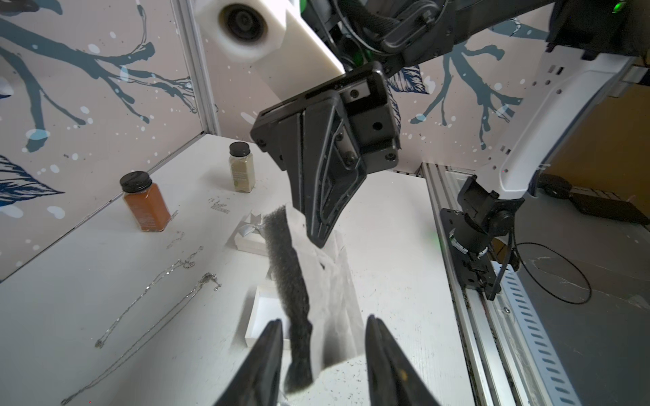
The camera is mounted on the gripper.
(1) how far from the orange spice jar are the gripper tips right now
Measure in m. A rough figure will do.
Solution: 0.43 meters
